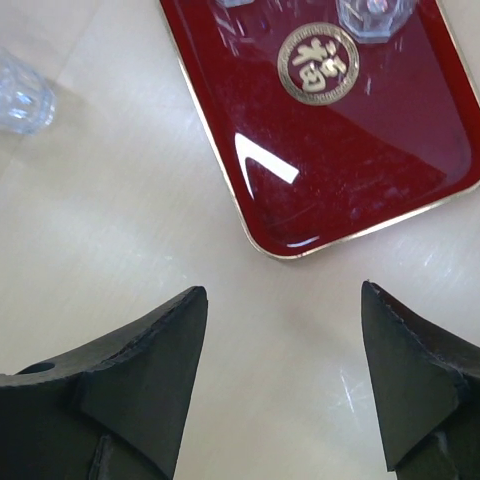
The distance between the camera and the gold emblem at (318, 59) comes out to 0.268 meters.
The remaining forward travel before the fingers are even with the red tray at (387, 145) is 0.138 meters.
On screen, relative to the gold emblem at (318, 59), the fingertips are lower.
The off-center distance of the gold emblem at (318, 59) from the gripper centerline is 0.021 meters right.
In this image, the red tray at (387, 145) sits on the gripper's right.
